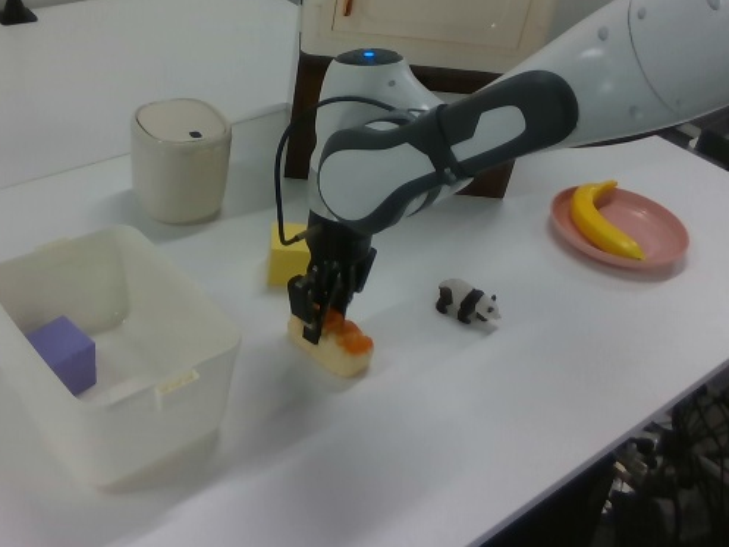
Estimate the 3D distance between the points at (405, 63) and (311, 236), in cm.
22.3
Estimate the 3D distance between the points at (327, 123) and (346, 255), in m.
0.157
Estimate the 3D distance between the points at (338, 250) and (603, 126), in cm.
36.0
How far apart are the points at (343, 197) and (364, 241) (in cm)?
18.9
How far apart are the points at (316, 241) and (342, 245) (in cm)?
3.1
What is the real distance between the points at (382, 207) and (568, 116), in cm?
18.3
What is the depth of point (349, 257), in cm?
98.3
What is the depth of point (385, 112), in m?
0.887
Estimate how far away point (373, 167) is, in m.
0.782
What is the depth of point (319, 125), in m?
0.927
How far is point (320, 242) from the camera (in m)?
0.982
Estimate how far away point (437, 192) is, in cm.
83.9
